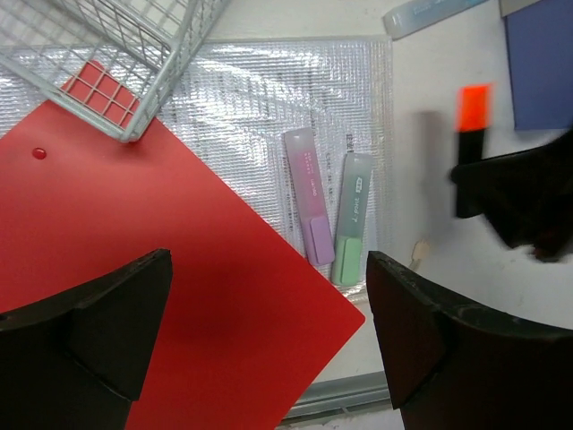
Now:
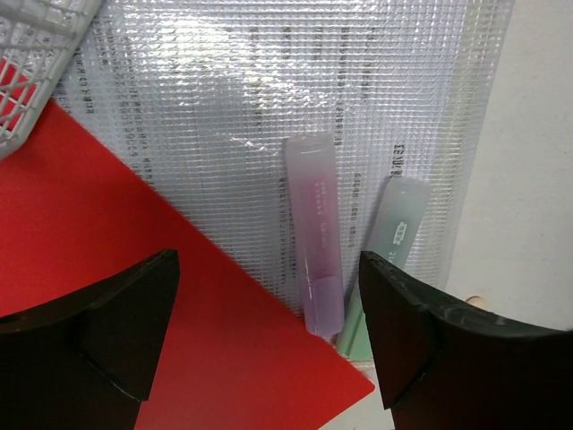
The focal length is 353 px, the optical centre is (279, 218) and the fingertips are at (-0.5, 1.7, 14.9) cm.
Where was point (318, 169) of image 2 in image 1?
[305, 147]
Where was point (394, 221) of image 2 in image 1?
[354, 178]
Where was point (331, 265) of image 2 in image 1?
[320, 209]
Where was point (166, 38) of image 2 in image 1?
[218, 81]
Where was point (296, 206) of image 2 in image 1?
[294, 172]
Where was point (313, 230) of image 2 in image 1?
[306, 186]
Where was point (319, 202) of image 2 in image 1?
[308, 166]
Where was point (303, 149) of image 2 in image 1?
[295, 137]
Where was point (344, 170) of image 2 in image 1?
[320, 151]
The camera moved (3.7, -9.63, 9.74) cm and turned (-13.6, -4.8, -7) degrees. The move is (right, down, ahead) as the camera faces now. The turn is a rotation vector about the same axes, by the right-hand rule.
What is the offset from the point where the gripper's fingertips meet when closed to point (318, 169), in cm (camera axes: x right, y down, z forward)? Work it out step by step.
In image 1: (305, 147)
Lens distortion: small
Without the rotation = (305, 147) rotated by (13.6, 4.8, 7) degrees = (353, 58)
Shift in y = 58 − 169 = -111 px
Pixels from centre = 58 − 218 = -160 px
Depth = (focal length × move down − pixels from centre × move ahead) / shift = (353 × (-9.63) − (-160) × 9.74) / (-111) = (-3399.39 − (-1558.4)) / (-111) = -1840.99 / (-111) = 16.6 cm
Right of the camera = (x − centre x) × depth / focal length = (318 − 279) × 16.6 / 353 = 1.8 cm
Down from the camera = (y − centre y) × depth / focal length = (169 − 218) × 16.6 / 353 = -2.3 cm
From the fingertips = (right, down, depth) − fingertips = (1.8, -2.3, 16.6) − (-0.5, 1.7, 14.9) = (2.3, -4.0, 1.7) cm
Between the fingers? no
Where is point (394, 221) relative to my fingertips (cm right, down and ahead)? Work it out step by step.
In image 1: (354, 178)
Lens distortion: small
Without the rotation = (354, 178) rotated by (13.6, 4.8, 7) degrees = (401, 100)
Shift in y = 100 − 221 = -121 px
Pixels from centre = 100 − 218 = -118 px
Depth = (focal length × move down − pixels from centre × move ahead) / shift = (353 × (-9.63) − (-118) × 9.74) / (-121) = (-3399.39 − (-1149.32)) / (-121) = -2250.07 / (-121) = 18.6 cm
Right of the camera = (x − centre x) × depth / focal length = (394 − 279) × 18.6 / 353 = 6.1 cm
Down from the camera = (y − centre y) × depth / focal length = (221 − 218) × 18.6 / 353 = 0.2 cm
From the fingertips = (right, down, depth) − fingertips = (6.1, 0.2, 18.6) − (-0.5, 1.7, 14.9) = (6.6, -1.5, 3.7) cm
Between the fingers? no
